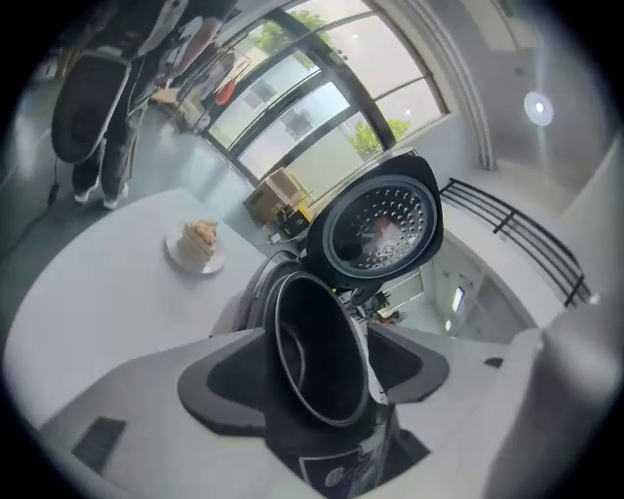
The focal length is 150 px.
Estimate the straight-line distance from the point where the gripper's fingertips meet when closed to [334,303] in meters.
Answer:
0.190

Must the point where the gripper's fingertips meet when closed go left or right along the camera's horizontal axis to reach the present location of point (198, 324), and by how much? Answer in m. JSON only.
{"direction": "left", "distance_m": 0.217}

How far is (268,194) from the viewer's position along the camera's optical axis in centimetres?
196.4

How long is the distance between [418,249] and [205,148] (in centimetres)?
311.6

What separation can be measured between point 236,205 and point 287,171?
4.075 ft

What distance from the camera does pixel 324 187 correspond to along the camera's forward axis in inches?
109.94

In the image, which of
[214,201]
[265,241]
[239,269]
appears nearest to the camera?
[239,269]

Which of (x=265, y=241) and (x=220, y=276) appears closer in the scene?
(x=220, y=276)

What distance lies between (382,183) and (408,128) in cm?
351.6

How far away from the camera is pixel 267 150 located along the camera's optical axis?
2288 mm

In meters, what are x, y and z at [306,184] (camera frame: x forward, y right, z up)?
(2.734, -0.167, 1.343)

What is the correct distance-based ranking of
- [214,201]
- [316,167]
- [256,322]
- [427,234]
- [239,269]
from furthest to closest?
[316,167]
[214,201]
[239,269]
[427,234]
[256,322]

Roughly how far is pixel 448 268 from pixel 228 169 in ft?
17.036

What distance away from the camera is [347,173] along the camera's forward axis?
2.664 metres

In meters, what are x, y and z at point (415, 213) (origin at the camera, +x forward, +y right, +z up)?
(0.240, 0.188, 0.073)

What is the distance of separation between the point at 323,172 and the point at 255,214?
152.0 centimetres

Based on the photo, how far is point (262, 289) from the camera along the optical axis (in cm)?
16.7

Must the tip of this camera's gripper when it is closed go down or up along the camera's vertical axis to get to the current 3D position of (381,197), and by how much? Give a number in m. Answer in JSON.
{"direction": "up", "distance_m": 0.143}

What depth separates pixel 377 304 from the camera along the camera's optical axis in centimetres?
392.5

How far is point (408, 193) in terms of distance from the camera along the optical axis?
21.2 centimetres

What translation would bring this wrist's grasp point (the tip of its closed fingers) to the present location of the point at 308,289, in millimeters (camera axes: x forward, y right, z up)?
(160, -20, -16)

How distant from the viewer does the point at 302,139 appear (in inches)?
87.94

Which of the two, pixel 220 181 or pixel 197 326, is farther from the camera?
pixel 220 181

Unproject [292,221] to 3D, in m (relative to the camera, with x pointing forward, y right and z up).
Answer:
(2.518, -0.404, 0.544)

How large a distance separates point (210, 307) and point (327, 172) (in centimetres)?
293.1

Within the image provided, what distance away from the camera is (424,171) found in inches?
7.10

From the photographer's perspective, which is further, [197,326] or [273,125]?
[273,125]
